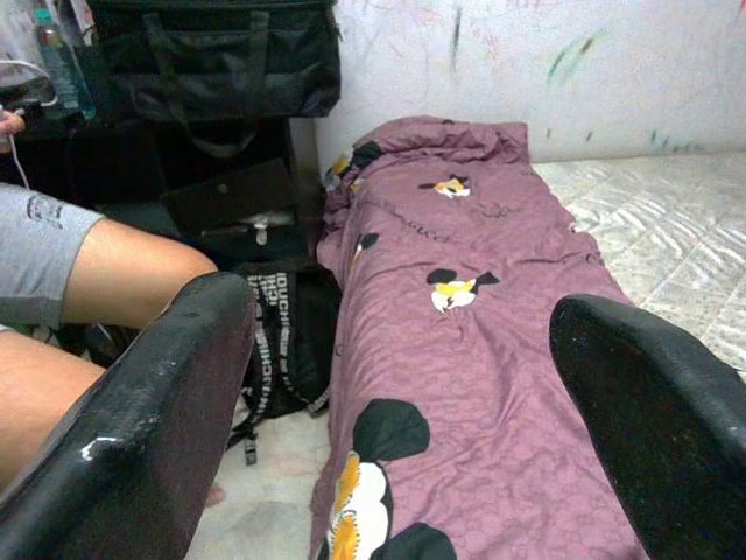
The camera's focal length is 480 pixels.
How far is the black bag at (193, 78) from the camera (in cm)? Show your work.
Actual size ≈ 44.0 cm
Edge pixels: (110, 78), (339, 78)
Size in pixels = 339 − 110 = 229 px
Distance = focal length × actual size ÷ size in pixels = 480 × 44.0 ÷ 229 = 92.2 cm
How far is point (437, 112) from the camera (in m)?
1.324
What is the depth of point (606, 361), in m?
0.081
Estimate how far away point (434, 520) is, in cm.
45.0
